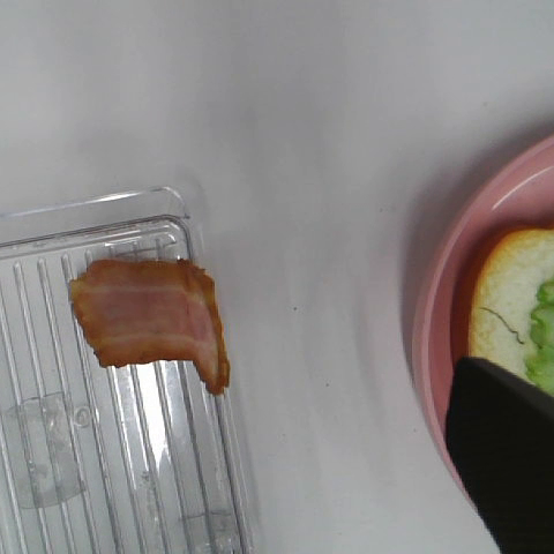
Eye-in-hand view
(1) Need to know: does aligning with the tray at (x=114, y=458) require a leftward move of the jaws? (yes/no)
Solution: yes
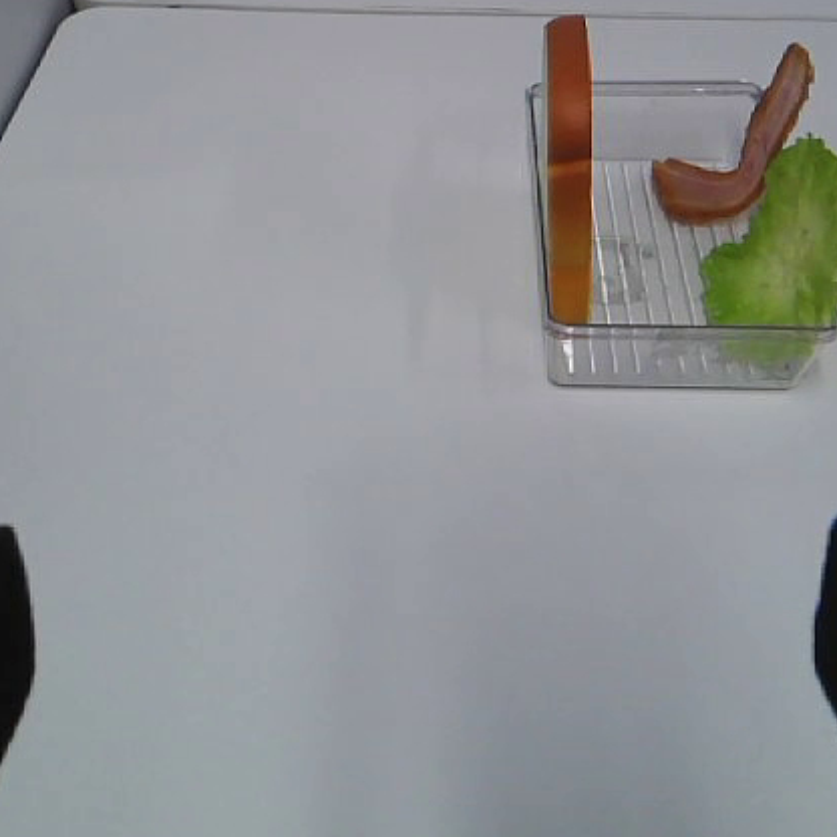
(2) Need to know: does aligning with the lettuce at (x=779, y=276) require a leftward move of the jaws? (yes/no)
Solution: no
